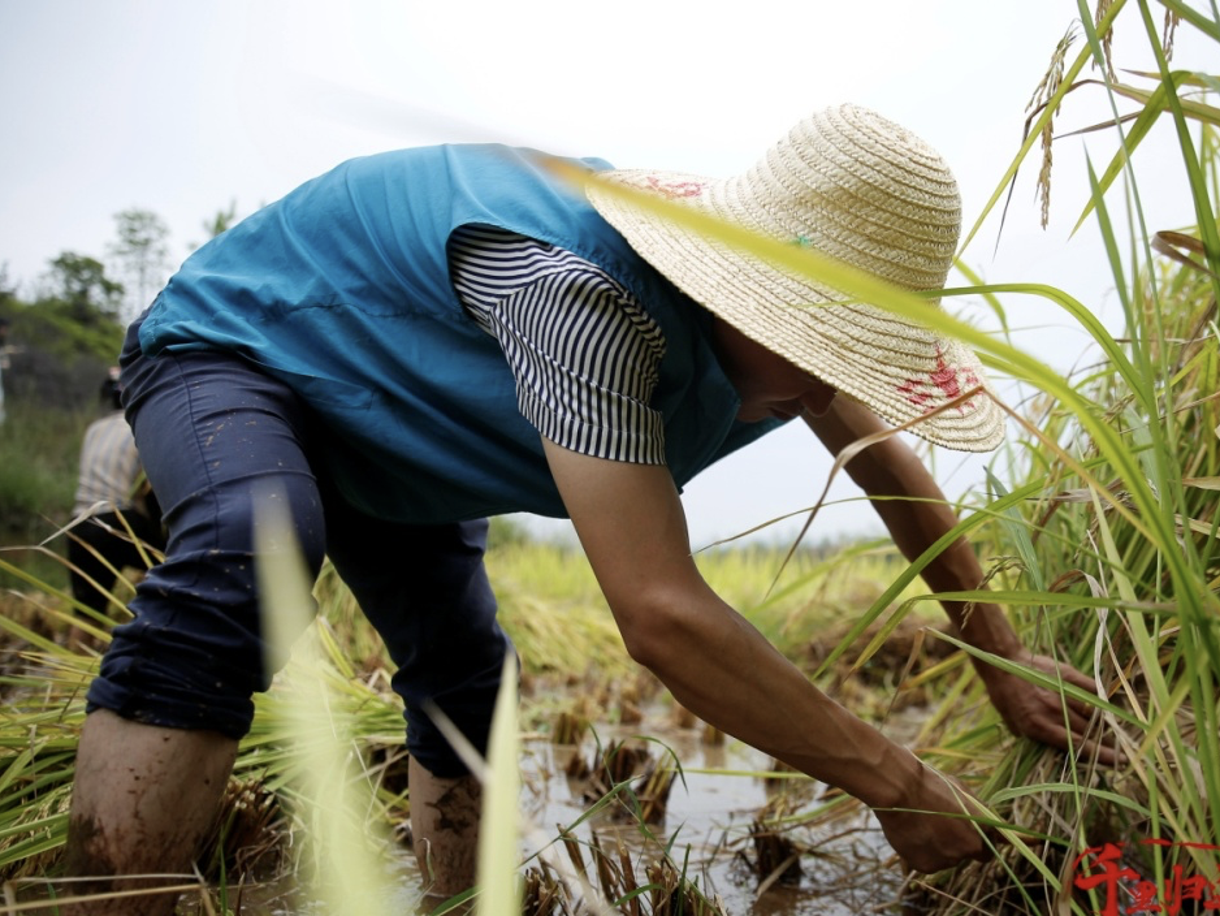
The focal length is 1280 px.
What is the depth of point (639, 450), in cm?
112.2
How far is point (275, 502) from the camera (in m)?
1.178
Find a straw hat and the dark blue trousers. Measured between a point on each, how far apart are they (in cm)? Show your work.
Straw hat: at (844, 223), depth ≈ 119.2 cm
Dark blue trousers: at (215, 565), depth ≈ 113.4 cm
Offset across the image ≈ 64.6 cm
Depth offset = 119.2 − 113.4 = 5.8 cm
Total distance = √(offset across the image² + depth offset²) = √(64.6² + 5.8²) = 64.9 cm
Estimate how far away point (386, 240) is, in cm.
132.3
